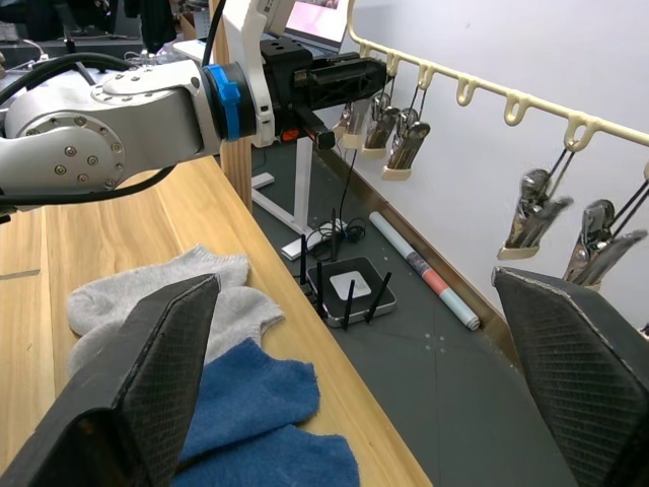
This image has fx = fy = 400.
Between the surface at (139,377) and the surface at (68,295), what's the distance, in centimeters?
~43.9 centimeters

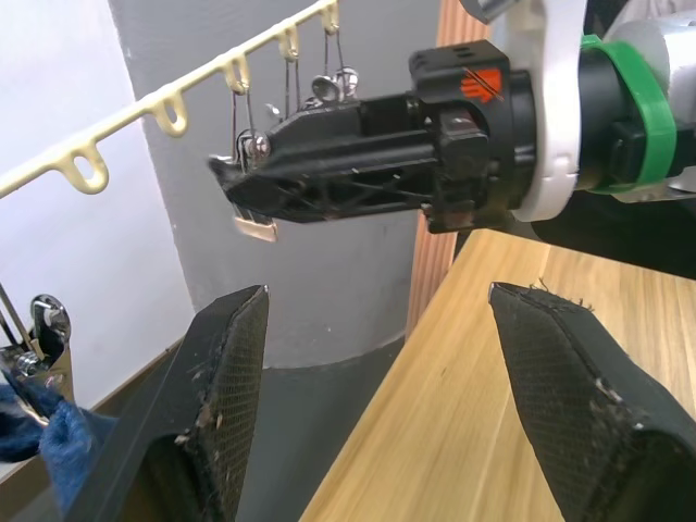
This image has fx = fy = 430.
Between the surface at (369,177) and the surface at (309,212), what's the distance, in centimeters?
~2.3 centimeters

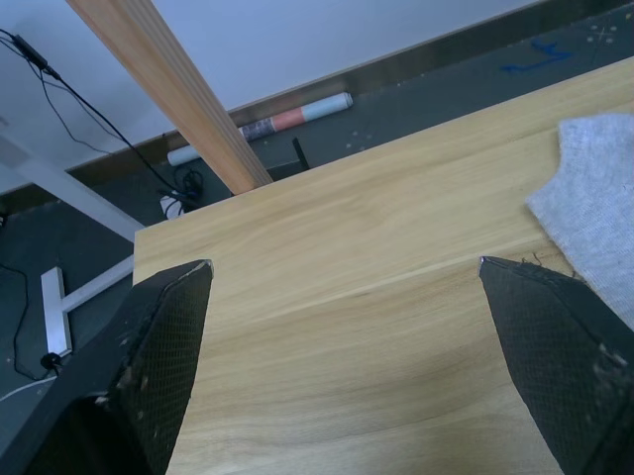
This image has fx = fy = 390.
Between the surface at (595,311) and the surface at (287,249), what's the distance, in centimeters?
~17.5 centimeters

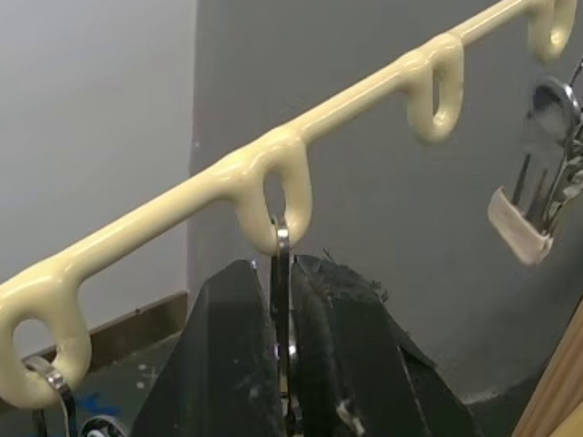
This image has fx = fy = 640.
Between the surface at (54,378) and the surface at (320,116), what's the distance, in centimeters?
~6.3 centimeters

